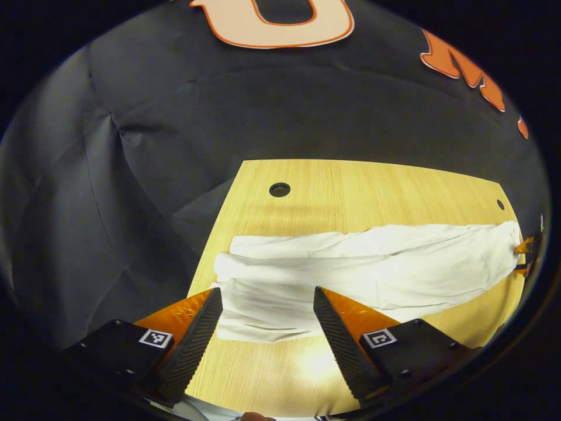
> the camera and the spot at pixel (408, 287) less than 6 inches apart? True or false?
false
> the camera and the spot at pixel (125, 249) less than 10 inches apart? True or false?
false
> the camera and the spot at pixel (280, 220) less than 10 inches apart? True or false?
false
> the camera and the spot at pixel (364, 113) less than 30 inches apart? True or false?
true
